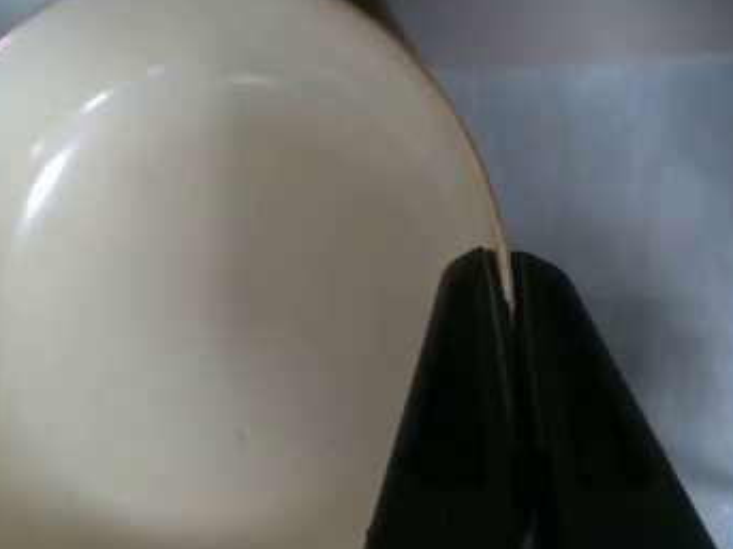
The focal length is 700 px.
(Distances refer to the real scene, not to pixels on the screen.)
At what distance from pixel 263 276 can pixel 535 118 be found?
64.5 cm

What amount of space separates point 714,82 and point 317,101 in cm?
63.9

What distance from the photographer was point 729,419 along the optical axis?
72.6cm

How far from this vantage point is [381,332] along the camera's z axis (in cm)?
17.0

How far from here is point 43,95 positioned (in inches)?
7.25

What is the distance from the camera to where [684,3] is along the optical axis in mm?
562

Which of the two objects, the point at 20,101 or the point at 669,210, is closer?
the point at 20,101

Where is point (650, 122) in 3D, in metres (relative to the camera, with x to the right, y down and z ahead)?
(0.301, -0.161, 0.716)

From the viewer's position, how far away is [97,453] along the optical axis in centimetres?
18.2

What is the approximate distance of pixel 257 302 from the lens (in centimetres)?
18.3

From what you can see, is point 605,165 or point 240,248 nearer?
point 240,248

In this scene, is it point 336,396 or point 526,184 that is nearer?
point 336,396

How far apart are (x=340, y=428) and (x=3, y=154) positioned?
0.108 meters

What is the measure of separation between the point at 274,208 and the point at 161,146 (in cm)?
3.4

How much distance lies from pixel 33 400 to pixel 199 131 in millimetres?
79

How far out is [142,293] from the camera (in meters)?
0.189

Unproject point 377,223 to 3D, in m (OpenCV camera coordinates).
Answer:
(0.003, -0.012, 0.171)

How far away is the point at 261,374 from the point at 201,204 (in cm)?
4.7

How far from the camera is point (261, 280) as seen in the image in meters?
0.183

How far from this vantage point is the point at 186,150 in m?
0.188

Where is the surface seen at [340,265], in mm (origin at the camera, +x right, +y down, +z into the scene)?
(-6, -2, 175)
